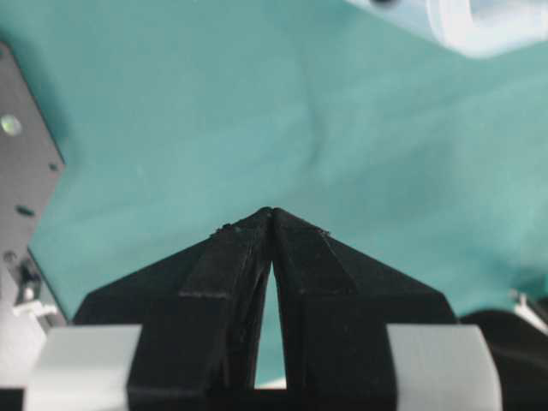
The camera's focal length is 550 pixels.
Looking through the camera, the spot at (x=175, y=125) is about 40.7 centimetres away.
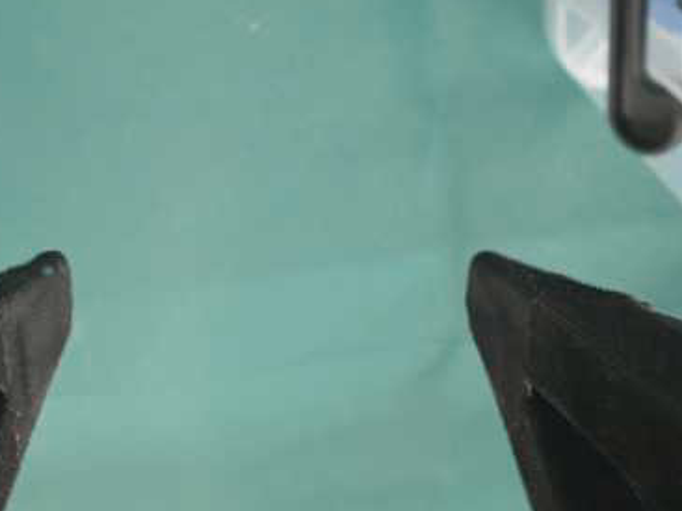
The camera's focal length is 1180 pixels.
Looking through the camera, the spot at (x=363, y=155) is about 41.4 centimetres away.
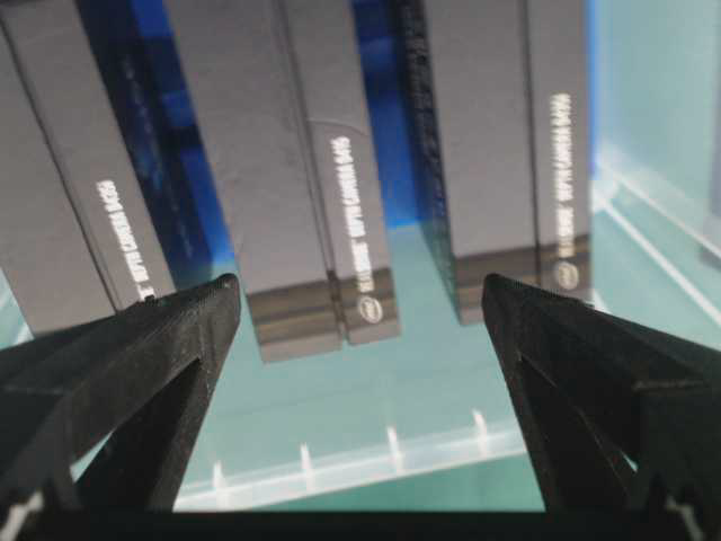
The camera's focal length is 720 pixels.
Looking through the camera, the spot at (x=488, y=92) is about 24.0 centimetres away.
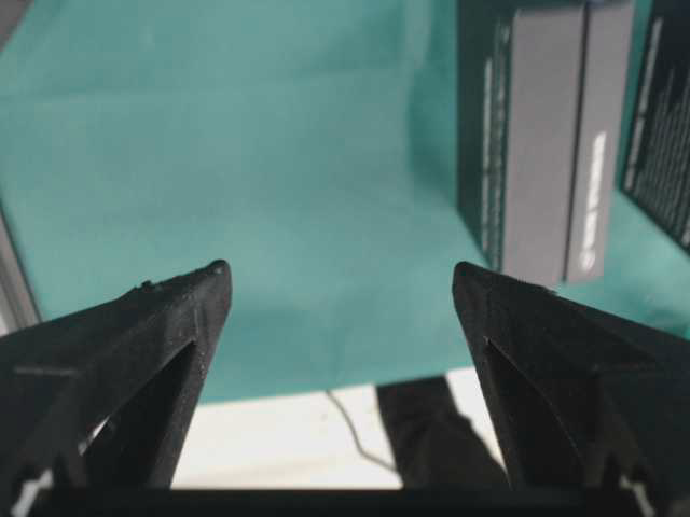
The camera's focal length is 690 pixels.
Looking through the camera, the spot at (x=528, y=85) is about 31.5 centimetres away.
